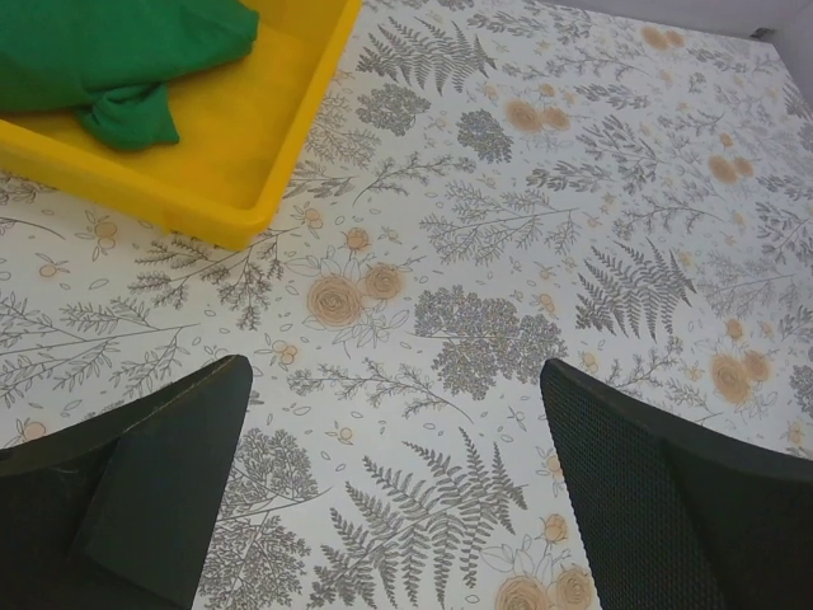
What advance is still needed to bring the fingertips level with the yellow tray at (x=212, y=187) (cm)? 21.3 cm
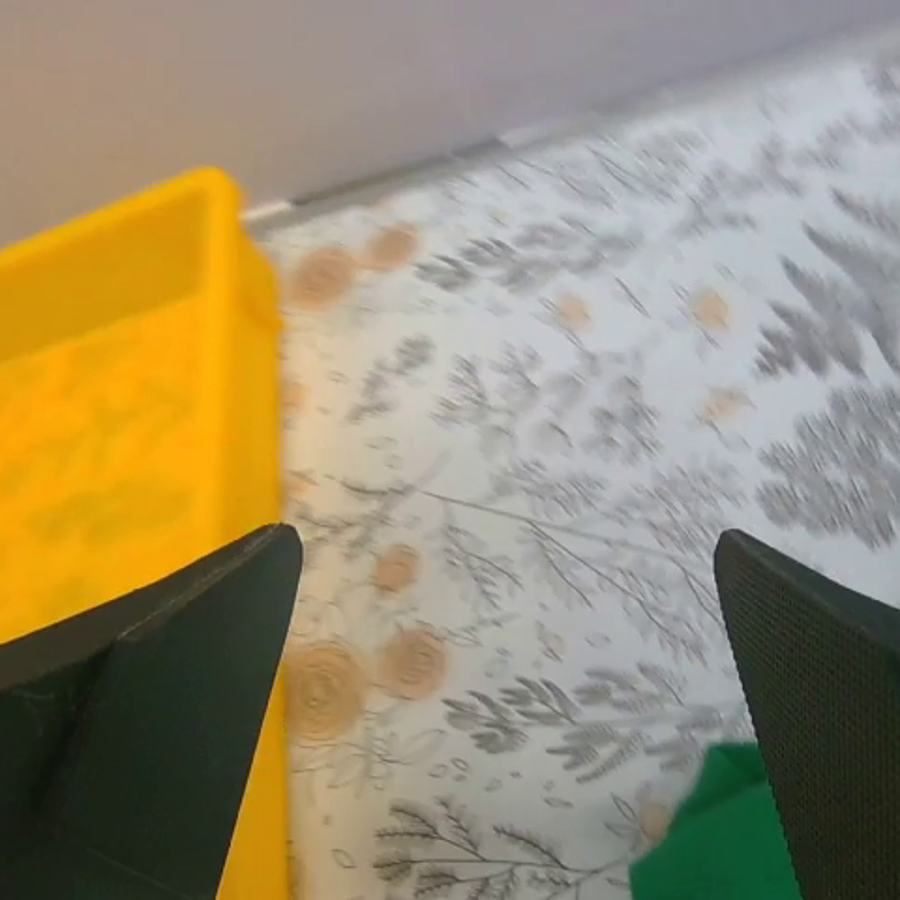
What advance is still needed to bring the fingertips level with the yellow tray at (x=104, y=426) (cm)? 17.1 cm
